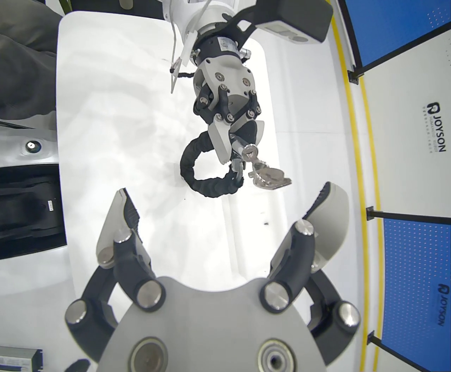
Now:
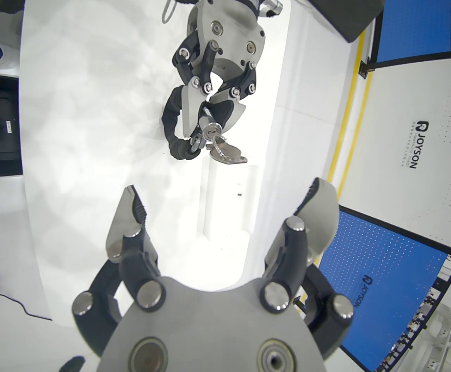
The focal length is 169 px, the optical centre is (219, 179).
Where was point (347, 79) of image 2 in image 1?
[341, 90]
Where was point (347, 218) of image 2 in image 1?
[397, 224]
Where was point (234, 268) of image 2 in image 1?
hidden
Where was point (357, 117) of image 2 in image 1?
[364, 119]
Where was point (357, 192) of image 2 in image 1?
[396, 193]
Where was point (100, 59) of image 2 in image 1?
[122, 133]
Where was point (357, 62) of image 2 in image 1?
[344, 73]
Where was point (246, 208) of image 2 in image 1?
[277, 235]
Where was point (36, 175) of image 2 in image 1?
[78, 241]
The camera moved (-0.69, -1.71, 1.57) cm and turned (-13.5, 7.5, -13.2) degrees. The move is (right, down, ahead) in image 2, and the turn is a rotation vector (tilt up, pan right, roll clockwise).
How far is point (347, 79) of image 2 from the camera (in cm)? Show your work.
Same point in image 1: (341, 90)
Lens distortion: too large to triangulate
Estimated depth: about 157.1 cm
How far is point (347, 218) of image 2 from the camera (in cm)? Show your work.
Same point in image 1: (397, 224)
Lens distortion: too large to triangulate
Estimated depth: about 181.2 cm
